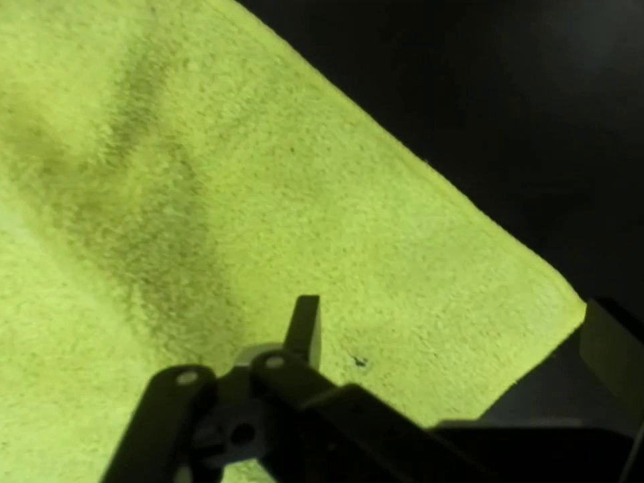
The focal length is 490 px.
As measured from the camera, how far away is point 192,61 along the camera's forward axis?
0.605 feet

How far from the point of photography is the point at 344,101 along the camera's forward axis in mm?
184

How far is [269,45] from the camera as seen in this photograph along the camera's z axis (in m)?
0.180

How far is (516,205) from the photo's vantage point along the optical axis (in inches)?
7.43

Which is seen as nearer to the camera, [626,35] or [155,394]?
[155,394]

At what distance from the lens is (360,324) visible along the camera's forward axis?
208 millimetres

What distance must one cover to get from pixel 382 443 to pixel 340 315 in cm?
12.6

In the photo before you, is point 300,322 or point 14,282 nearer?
point 300,322

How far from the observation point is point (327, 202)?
0.195m

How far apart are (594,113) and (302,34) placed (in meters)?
0.112

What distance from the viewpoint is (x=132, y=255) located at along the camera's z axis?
0.615ft

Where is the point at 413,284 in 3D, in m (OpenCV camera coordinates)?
(0.038, 0.018, 0.201)

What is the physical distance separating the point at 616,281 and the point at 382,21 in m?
0.139

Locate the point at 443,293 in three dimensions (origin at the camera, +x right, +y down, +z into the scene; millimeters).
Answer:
(50, 22, 201)

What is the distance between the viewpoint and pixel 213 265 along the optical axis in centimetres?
20.0

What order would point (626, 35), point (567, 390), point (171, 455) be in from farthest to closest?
1. point (567, 390)
2. point (626, 35)
3. point (171, 455)

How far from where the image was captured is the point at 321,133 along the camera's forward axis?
18.8 centimetres

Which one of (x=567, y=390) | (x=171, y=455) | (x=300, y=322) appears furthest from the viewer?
(x=567, y=390)

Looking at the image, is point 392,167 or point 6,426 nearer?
point 392,167

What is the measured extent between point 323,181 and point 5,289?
0.139 metres

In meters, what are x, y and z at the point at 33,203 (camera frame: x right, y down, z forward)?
(-0.101, -0.013, 0.181)

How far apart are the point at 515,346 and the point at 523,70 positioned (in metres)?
0.112

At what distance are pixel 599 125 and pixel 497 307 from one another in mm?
81
